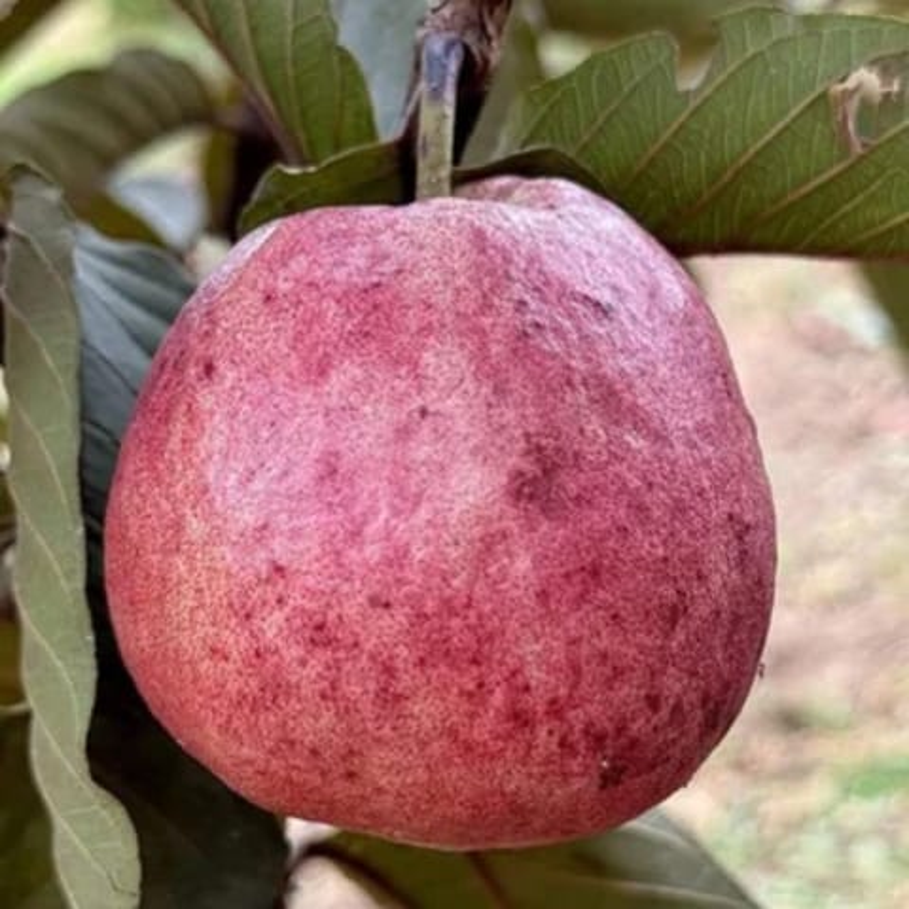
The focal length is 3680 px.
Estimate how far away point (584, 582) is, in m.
0.405
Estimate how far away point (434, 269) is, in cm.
41.9
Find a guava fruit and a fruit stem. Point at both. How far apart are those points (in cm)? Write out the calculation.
Guava fruit: pixel (447, 519), depth ≈ 40.3 cm
Fruit stem: pixel (438, 114), depth ≈ 44.3 cm
Offset across the image ≈ 4.8 cm
Depth offset = 44.3 − 40.3 = 4.0 cm
Straight-line distance = √(offset across the image² + depth offset²) = √(4.8² + 4.0²) = 6.2 cm
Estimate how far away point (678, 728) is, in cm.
41.6
